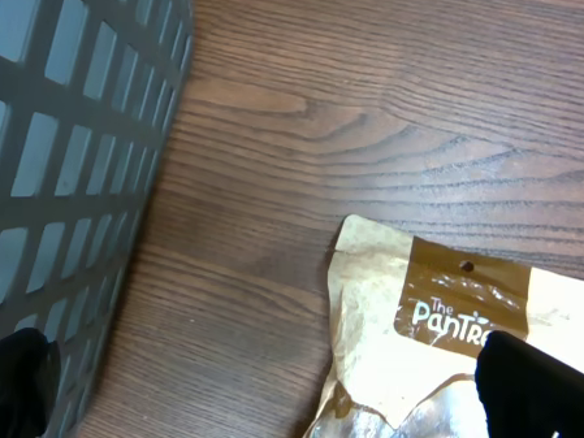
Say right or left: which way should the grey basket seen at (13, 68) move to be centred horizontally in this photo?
Right
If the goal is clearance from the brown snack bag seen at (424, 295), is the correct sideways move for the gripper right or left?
Left
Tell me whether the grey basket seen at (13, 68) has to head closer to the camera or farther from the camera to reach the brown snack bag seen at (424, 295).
Farther
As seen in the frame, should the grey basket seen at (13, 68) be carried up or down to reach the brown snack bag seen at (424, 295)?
Down
